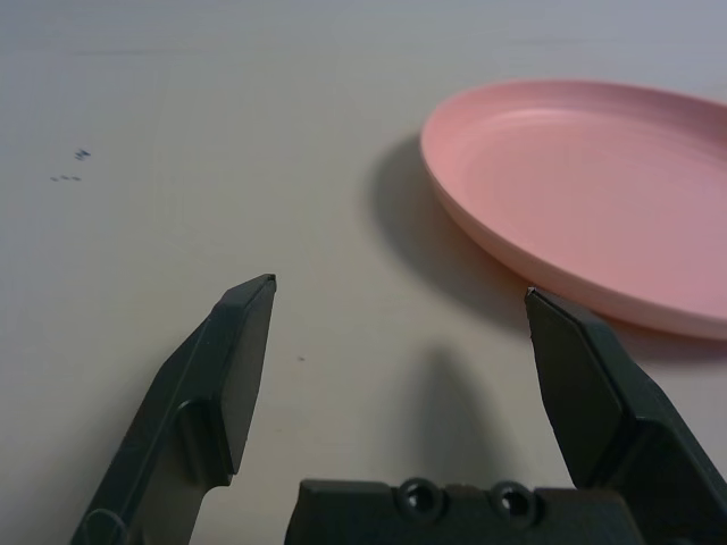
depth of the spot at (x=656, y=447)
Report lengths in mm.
approximately 77 mm
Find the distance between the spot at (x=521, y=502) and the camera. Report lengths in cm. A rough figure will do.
approximately 6 cm
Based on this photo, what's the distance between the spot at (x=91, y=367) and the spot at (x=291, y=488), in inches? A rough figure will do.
approximately 3 in
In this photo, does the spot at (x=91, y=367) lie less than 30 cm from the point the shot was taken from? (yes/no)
yes
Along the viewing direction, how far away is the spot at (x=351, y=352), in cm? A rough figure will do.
approximately 15 cm
